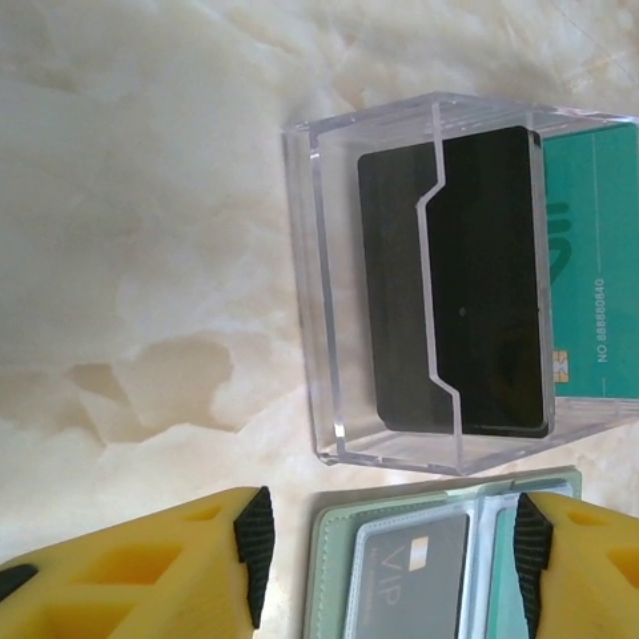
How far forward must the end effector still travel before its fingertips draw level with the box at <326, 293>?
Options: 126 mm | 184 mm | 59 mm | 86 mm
86 mm
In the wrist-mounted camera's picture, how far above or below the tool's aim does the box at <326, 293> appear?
7 mm up
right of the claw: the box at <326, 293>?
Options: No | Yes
No
